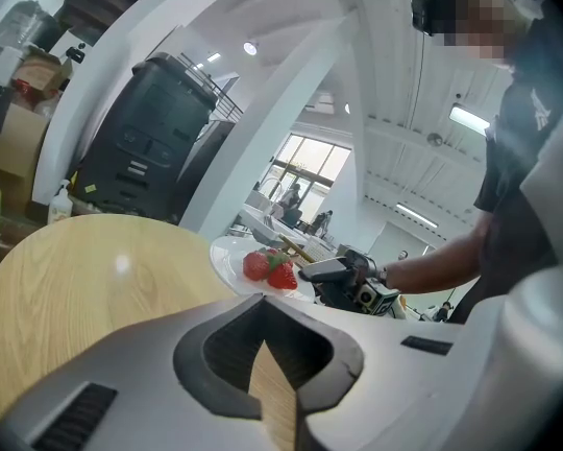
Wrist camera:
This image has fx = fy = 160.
- nearer to lens (the berries located at (272, 269) / the spot at pixel (331, 264)): The berries located at (272, 269)
- nearer to lens (the spot at pixel (372, 148) / the plate located at (230, 259)): The plate located at (230, 259)
- nearer to lens (the spot at pixel (233, 221) / the spot at pixel (351, 186)): The spot at pixel (233, 221)
- nearer to lens (the spot at pixel (381, 128) / the spot at pixel (255, 89)): The spot at pixel (381, 128)
- the spot at pixel (255, 89)–the plate located at (230, 259) distance: 6.28 m
- depth reading for the spot at pixel (402, 197): 3.22 m
- est. distance the spot at pixel (381, 128) to the berries located at (272, 269): 2.66 m
